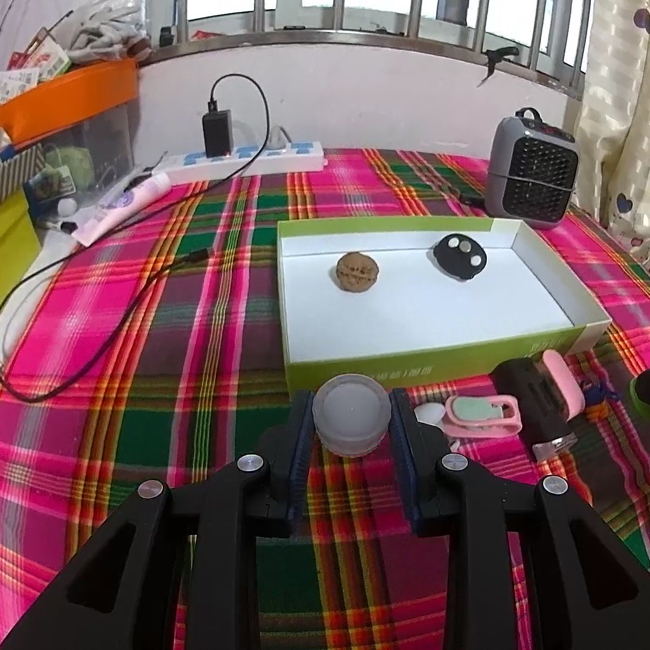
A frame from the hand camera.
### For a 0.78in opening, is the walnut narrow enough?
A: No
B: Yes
A

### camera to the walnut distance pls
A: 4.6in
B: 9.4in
B

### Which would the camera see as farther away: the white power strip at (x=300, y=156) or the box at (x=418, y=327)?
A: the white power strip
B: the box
A

